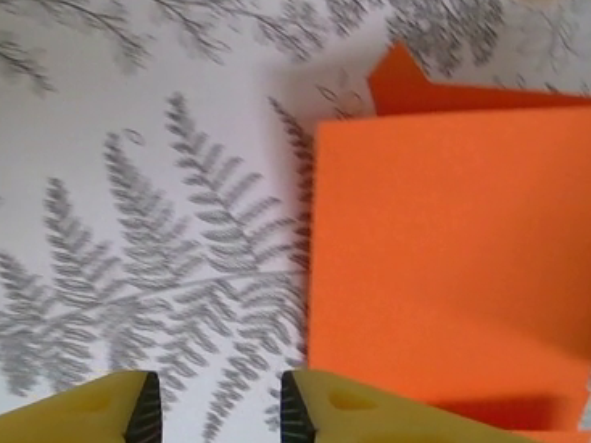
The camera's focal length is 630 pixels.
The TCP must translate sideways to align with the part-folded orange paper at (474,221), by 7.1 centimetres to the right.
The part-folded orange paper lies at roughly 17.4 centimetres from the camera.
